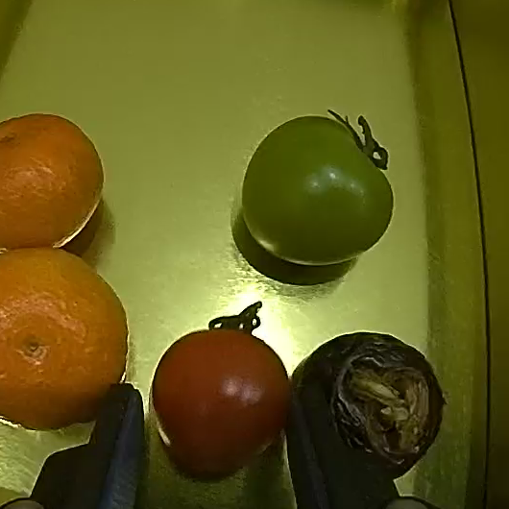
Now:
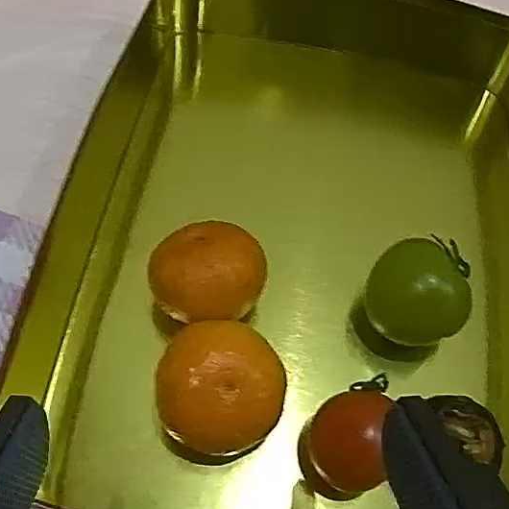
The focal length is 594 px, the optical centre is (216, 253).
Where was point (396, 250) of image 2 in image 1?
[280, 135]
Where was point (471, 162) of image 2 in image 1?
[401, 27]
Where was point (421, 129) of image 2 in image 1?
out of view
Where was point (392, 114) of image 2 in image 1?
out of view
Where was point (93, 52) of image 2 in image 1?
out of view
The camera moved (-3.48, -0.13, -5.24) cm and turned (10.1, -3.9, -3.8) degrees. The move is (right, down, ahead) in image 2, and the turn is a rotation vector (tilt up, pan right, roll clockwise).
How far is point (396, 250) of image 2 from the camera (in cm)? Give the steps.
In image 1: (280, 135)
Lens distortion: too large to triangulate
Depth by eye ≈ 19.6 cm
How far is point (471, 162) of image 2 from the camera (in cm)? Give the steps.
In image 1: (401, 27)
Lens distortion: too large to triangulate
Depth by eye ≈ 25.2 cm
